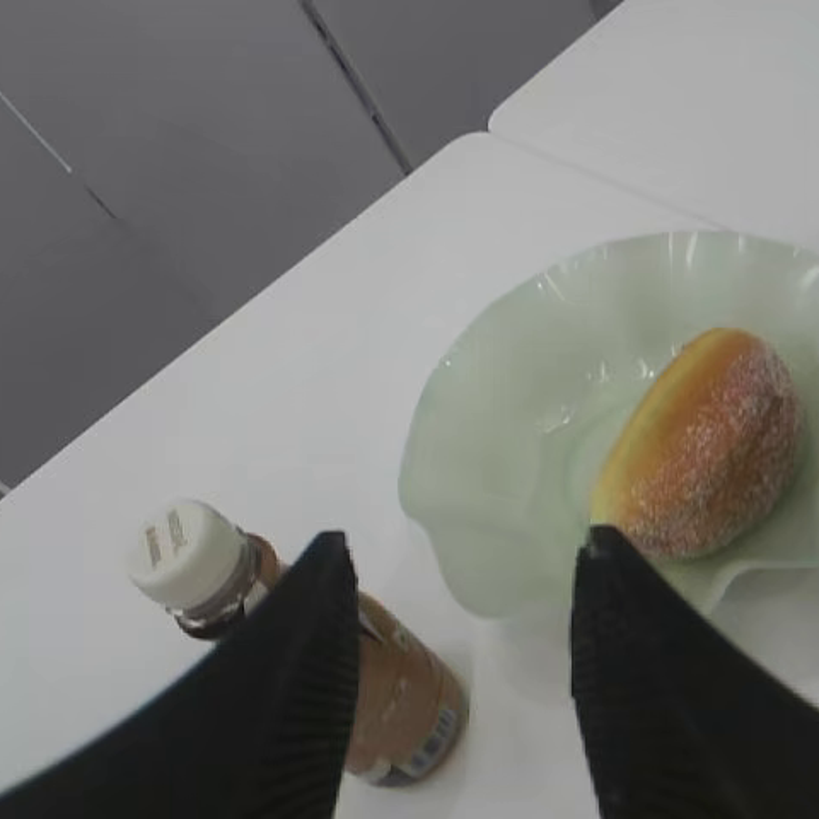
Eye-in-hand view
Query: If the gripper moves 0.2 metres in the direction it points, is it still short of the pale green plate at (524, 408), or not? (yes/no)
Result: Yes
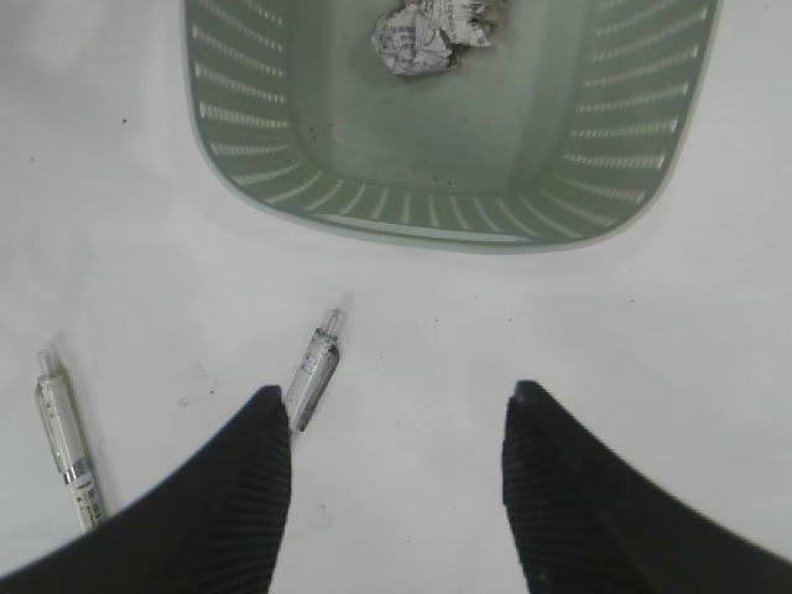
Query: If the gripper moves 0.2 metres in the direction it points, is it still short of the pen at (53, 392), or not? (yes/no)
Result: No
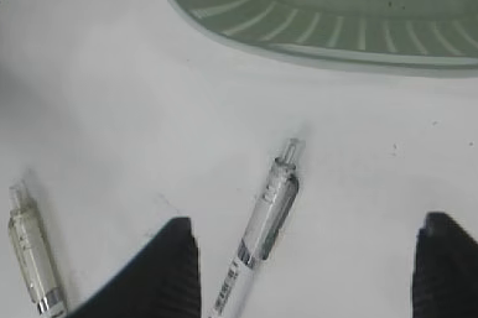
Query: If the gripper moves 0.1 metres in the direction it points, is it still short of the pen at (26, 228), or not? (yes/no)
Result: Yes
